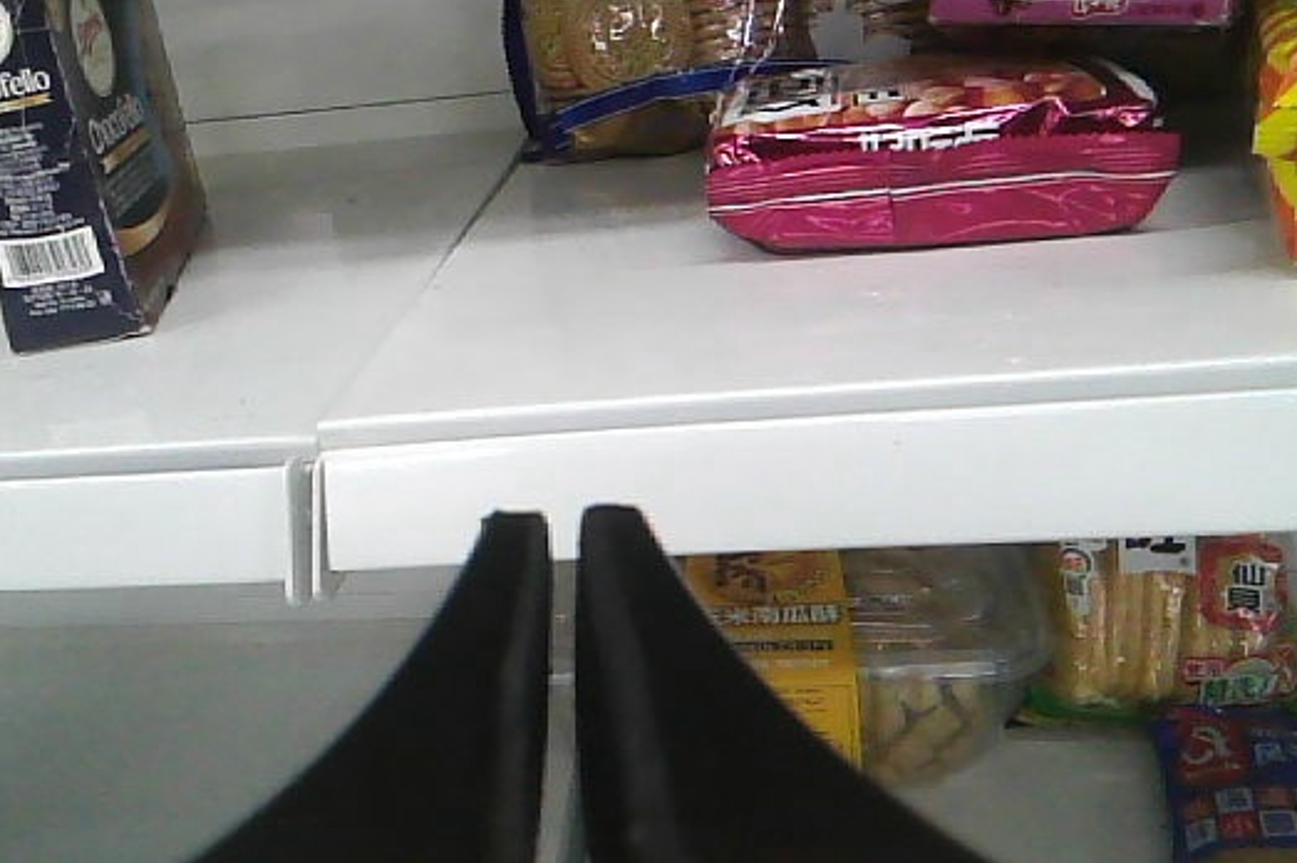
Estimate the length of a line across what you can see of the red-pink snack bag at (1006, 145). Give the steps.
Real span ≈ 12.1 cm
Edge pixels: (708, 162), (1176, 136)
Span in pixels = sqrt((1176 - 708)^2 + (162 - 136)^2) = 469 px
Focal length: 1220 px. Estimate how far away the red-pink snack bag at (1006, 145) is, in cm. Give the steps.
Distance from the camera = focal length * real span / span in pixels = 1220 * 12.1 / 469 = 31.5 cm
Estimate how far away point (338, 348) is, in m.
0.363
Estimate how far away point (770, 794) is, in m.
0.071
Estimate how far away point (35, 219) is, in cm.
37.5
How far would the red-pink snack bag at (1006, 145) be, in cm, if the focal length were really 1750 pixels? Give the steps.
Distance from the camera = focal length * real span / span in pixels = 1750 * 12.1 / 469 = 45.1 cm
